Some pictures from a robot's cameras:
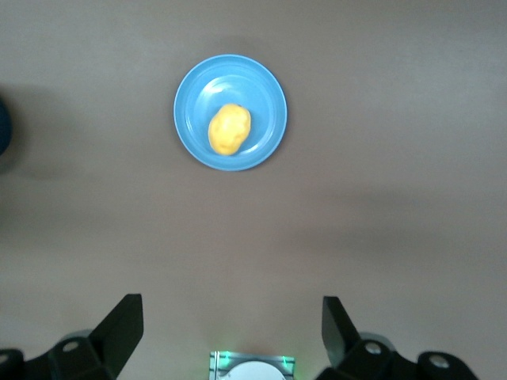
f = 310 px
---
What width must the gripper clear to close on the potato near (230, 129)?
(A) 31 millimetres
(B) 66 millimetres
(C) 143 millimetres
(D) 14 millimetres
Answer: B
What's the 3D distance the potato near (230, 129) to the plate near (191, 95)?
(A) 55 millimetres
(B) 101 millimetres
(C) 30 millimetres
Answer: B
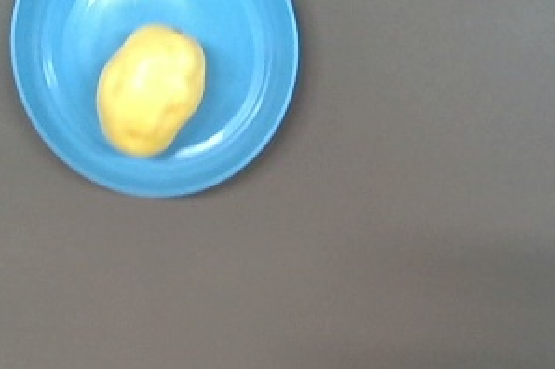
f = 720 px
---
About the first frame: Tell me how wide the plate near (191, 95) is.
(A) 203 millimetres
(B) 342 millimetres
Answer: A
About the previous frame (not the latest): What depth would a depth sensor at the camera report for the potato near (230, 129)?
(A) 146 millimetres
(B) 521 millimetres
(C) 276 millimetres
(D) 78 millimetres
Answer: B
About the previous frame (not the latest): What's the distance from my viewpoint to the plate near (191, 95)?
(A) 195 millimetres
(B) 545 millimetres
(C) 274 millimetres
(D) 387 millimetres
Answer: B
